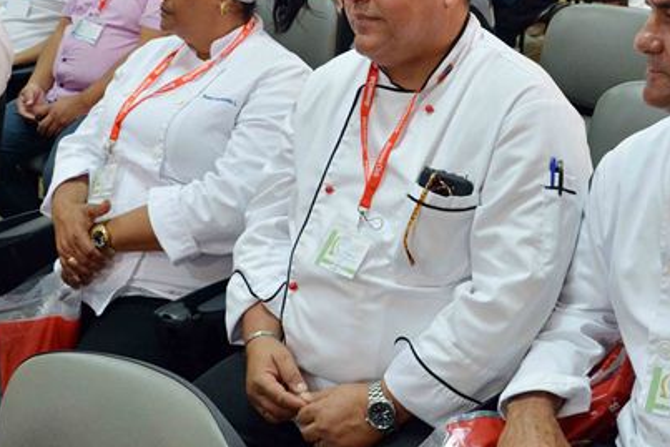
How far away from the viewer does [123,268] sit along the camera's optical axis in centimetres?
245

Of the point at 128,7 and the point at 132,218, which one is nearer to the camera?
the point at 132,218

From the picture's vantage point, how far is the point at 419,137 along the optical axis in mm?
1887

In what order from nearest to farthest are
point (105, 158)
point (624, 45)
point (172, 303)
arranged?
point (172, 303), point (105, 158), point (624, 45)

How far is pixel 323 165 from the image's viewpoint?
6.58ft

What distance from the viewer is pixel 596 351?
1.69 metres

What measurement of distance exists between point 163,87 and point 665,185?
1377 mm

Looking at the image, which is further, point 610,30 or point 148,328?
point 610,30

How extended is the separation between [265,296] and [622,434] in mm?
748

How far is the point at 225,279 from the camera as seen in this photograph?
2.40 m

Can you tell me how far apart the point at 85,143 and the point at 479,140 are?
1.27 m

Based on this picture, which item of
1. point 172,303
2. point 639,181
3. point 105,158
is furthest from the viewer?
point 105,158

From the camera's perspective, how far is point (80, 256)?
2.42m

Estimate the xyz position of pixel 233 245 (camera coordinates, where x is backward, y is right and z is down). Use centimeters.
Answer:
(-243, -24, 5)

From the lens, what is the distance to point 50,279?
256cm

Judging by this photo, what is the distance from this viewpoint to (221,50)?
254 cm

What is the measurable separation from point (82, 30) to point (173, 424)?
2.66 meters

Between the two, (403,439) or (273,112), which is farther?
(273,112)

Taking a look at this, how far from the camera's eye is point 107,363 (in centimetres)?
150

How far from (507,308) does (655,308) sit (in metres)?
0.25

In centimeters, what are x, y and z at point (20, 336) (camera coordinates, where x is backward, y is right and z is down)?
(-241, -72, 26)

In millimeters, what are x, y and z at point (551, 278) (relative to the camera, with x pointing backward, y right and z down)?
(-1744, 362, 92)

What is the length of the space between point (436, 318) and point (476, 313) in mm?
90
